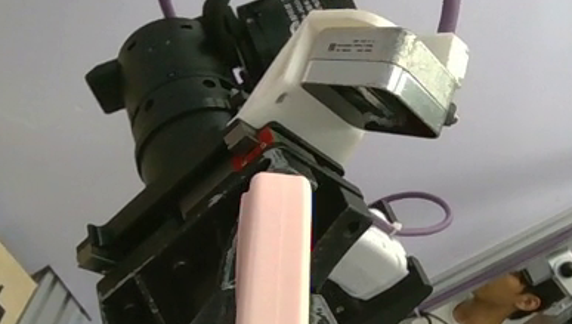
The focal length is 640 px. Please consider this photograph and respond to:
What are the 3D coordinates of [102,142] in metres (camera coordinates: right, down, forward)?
(-0.232, -0.023, 0.817)

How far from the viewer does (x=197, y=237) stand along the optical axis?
23.3 centimetres

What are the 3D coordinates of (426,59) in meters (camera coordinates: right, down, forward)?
(0.047, -0.034, 0.213)

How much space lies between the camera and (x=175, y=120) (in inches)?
10.63

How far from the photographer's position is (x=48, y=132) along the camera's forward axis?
0.808m

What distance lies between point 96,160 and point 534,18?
0.584 meters

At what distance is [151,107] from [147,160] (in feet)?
0.082

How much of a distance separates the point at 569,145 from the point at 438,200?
19.3 centimetres

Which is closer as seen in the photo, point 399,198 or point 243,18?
point 243,18

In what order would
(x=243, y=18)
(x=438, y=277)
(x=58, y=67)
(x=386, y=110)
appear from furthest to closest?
(x=438, y=277) → (x=58, y=67) → (x=243, y=18) → (x=386, y=110)

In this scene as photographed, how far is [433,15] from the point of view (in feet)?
2.595

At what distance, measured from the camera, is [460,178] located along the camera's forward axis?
854 mm

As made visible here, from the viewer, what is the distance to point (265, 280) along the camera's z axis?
109mm

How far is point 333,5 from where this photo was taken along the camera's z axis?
0.297 m

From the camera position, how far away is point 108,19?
30.11 inches

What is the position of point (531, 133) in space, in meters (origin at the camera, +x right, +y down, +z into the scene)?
(0.328, -0.037, 0.840)

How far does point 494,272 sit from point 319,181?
691 mm

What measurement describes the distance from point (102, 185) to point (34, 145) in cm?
9.7

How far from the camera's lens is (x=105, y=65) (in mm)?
324

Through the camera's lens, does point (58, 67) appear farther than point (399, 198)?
No

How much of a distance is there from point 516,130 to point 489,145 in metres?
0.039

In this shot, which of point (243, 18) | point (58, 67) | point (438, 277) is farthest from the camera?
point (438, 277)
